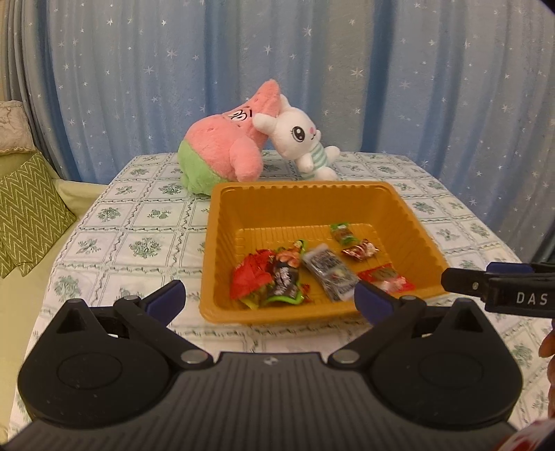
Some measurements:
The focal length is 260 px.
From the look of it, the brown candy seen at (359,250) is 33.5cm from the camera.
Out of the green candy seen at (343,234) and the red-and-white packet seen at (389,279), closest to the camera is the red-and-white packet.
From the viewpoint of this photo, the orange plastic tray seen at (243,208) is 36.9cm away.
